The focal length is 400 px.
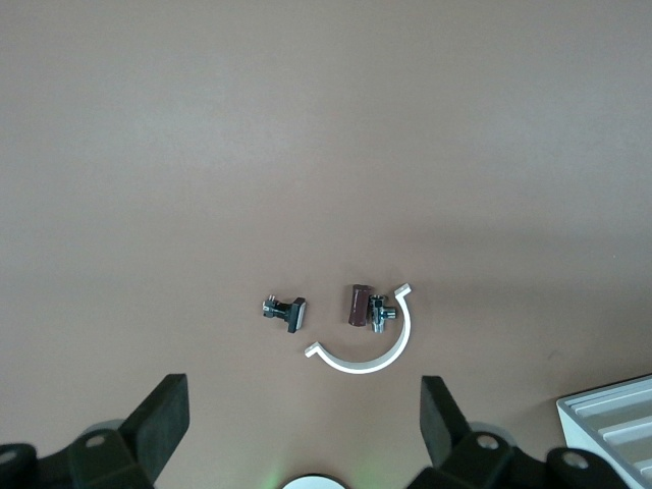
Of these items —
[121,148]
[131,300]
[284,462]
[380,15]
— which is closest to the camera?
[380,15]

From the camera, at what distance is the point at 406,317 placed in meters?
0.616

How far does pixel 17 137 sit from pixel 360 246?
0.552 metres

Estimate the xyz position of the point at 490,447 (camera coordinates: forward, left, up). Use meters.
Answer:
(0.102, -0.042, -0.052)

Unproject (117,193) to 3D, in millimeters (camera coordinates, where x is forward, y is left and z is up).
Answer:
(612, 330, 87)

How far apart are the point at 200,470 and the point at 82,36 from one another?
730 millimetres

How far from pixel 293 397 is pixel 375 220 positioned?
0.330m

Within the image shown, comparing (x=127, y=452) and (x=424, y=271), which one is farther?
(x=424, y=271)

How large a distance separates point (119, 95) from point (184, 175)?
150 millimetres

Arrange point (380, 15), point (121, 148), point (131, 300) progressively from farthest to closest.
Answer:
point (131, 300) → point (121, 148) → point (380, 15)

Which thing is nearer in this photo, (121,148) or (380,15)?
(380,15)

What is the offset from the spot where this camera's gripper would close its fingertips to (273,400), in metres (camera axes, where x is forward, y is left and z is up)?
(0.508, 0.085, -0.197)

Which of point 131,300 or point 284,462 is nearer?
point 131,300

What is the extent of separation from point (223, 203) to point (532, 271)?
496 mm

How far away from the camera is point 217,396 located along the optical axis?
0.673m

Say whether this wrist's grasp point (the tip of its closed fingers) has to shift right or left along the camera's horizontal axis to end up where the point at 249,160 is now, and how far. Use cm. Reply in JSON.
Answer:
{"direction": "left", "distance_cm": 11.1}

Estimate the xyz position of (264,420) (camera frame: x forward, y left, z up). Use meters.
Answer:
(0.679, 0.112, -0.296)

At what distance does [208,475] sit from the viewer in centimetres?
70.2

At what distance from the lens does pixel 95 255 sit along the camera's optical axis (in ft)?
2.073

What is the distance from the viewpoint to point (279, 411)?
67.5 centimetres

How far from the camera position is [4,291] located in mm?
646

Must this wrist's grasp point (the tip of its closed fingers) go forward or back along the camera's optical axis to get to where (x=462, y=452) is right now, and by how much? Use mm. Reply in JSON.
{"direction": "back", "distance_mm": 61}

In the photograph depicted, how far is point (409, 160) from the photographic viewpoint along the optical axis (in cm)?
59.3

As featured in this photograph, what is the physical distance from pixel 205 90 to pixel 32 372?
0.561 meters

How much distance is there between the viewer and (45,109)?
0.592 m

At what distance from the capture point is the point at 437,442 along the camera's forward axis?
12.8cm

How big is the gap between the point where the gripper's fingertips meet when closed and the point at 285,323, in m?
0.489
